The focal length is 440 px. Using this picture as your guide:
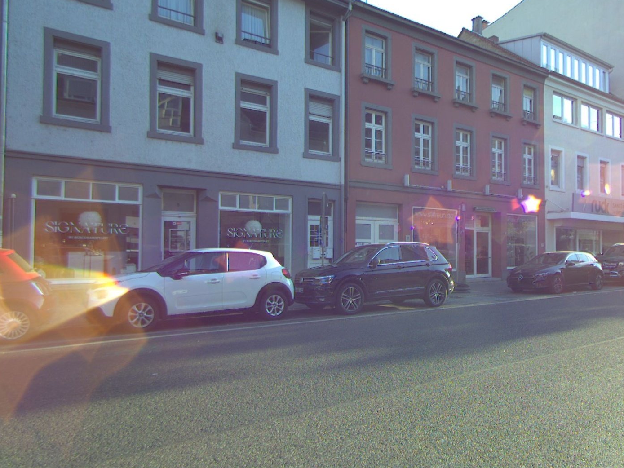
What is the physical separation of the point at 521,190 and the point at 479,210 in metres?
2.69

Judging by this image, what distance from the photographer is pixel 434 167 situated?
17.6 meters

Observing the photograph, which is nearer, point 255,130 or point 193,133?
point 193,133

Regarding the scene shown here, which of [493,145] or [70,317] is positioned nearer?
[70,317]

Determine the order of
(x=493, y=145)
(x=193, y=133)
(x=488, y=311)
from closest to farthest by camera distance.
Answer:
(x=488, y=311)
(x=193, y=133)
(x=493, y=145)

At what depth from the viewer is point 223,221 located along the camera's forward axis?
1896cm

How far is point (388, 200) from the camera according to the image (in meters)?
16.8

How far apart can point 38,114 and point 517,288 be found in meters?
15.3

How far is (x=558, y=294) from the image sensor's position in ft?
41.8

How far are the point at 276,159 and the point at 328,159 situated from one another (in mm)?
1965

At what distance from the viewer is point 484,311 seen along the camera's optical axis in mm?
9590

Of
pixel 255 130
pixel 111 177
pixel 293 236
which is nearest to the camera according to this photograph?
pixel 111 177

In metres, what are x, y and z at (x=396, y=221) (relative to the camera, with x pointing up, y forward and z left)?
(0.47, 16.89, -3.29)

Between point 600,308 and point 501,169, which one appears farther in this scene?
point 501,169

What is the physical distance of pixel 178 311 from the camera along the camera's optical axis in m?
8.61

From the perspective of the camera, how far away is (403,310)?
33.2 ft

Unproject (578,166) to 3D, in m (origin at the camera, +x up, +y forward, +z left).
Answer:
(3.64, 23.31, -14.93)

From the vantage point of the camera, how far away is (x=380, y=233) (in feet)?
54.7

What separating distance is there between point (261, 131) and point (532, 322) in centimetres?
1064

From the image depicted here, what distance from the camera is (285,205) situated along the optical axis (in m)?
14.9

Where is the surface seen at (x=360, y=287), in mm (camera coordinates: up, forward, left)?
(-1205, 10289, -1134)

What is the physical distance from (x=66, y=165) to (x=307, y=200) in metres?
6.82

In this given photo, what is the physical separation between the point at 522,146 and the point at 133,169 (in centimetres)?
1739
